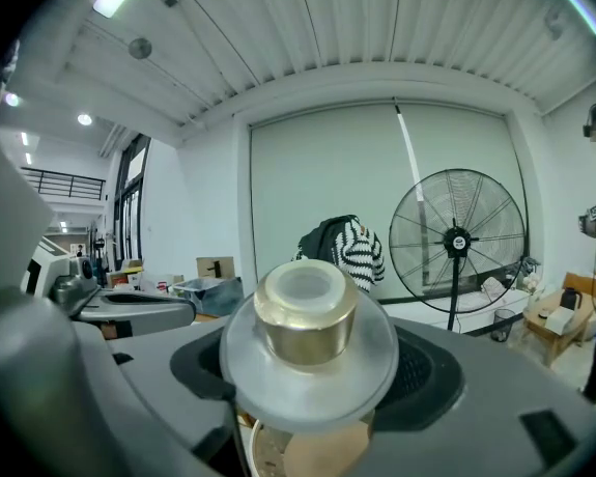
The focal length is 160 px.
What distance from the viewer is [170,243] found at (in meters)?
1.877

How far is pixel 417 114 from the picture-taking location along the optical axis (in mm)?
1130

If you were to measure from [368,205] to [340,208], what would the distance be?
26.3cm

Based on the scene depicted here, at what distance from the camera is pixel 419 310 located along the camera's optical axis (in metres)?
1.133

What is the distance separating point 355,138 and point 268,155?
3.097ft

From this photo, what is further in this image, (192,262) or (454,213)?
(192,262)

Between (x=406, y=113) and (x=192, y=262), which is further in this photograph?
(x=192, y=262)

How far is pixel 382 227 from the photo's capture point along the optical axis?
130.2 cm

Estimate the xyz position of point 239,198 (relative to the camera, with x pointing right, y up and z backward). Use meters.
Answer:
(-0.606, 0.414, -1.565)

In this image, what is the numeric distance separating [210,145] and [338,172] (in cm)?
159.8

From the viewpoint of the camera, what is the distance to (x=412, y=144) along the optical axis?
3.869 ft

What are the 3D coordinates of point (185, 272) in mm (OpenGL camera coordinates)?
(-1475, -433, -1795)

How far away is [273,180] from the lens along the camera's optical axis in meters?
1.627

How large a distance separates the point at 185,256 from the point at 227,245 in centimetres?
76.5

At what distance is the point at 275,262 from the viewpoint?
1631 mm

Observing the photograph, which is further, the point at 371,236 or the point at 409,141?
the point at 409,141

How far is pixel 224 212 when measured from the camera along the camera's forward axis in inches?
62.41
